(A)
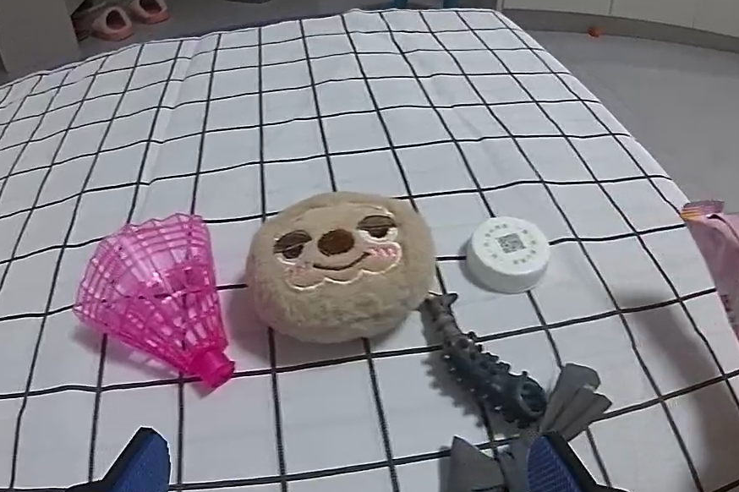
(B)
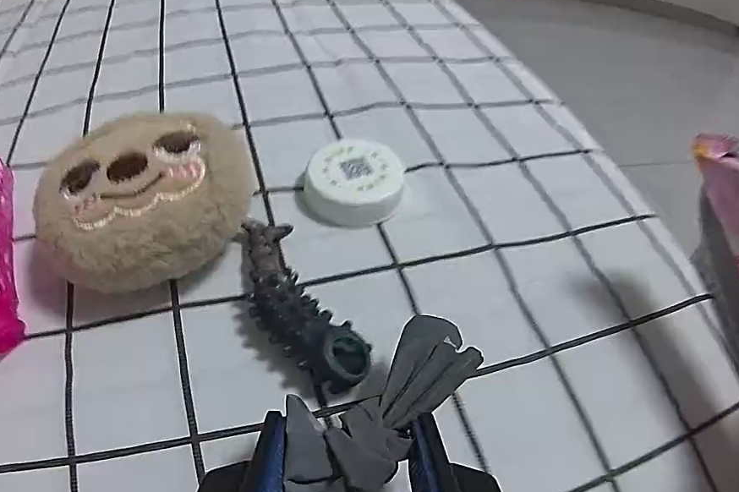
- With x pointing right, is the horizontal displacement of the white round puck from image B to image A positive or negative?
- positive
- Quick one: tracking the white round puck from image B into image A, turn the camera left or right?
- right
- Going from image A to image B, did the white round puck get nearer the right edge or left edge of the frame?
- left edge
